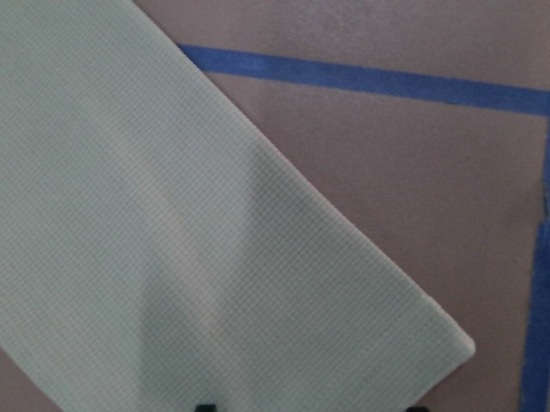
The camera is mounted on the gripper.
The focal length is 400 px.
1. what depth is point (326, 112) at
0.160 metres or so.
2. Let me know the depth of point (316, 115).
Its depth is about 0.160 metres.
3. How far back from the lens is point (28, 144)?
Somewhere near 0.166 metres.
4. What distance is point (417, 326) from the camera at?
It's roughly 0.148 metres from the lens.
